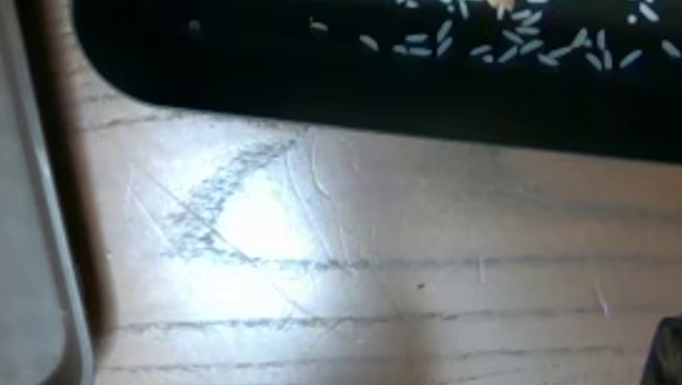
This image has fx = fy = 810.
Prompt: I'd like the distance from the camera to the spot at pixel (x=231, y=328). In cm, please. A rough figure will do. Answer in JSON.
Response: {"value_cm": 30}

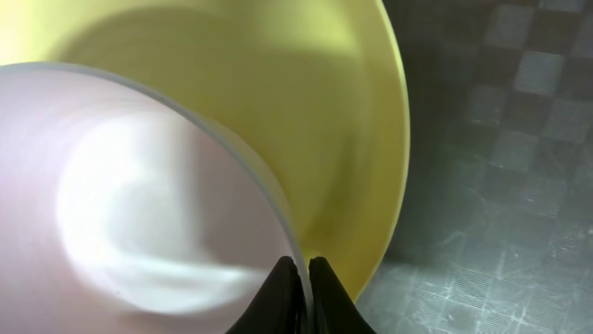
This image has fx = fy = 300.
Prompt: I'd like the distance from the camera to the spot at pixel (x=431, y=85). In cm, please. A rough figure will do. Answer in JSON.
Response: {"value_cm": 10}

